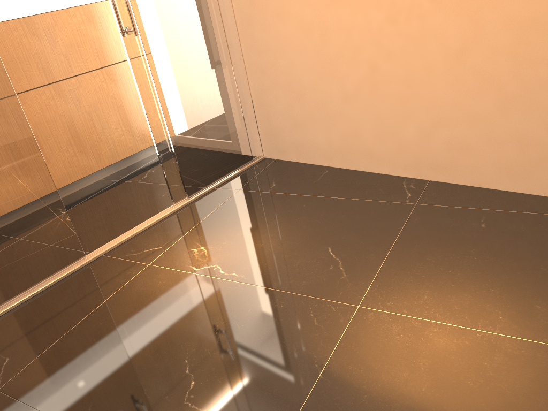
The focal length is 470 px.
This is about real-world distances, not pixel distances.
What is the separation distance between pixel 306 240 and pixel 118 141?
8.02 ft

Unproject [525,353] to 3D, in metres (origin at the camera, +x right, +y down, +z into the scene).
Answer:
(0.94, 0.55, 1.77)

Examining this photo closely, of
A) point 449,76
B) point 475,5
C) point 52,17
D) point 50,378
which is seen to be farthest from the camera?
point 52,17

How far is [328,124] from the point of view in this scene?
350cm

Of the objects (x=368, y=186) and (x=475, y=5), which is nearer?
(x=475, y=5)

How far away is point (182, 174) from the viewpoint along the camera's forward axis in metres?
3.47

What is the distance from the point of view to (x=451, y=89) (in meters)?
2.79

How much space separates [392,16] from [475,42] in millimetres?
514

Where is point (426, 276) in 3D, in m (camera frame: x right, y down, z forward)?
(0.73, 0.34, 2.28)

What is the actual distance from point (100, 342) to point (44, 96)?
7.95ft

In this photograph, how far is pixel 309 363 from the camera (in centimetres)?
192

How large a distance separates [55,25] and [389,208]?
3007mm

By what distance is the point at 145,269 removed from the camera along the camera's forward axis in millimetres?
2812

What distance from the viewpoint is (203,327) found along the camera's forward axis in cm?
225

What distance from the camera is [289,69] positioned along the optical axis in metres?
3.50

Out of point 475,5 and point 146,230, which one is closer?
point 475,5

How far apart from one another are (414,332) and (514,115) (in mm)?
1428

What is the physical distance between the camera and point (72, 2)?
389cm

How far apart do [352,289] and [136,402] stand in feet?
3.55

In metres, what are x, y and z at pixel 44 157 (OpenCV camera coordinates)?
(-1.90, -0.40, 3.93)

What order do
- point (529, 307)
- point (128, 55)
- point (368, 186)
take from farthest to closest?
point (368, 186)
point (128, 55)
point (529, 307)

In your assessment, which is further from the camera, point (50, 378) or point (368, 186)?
point (368, 186)

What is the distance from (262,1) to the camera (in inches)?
133
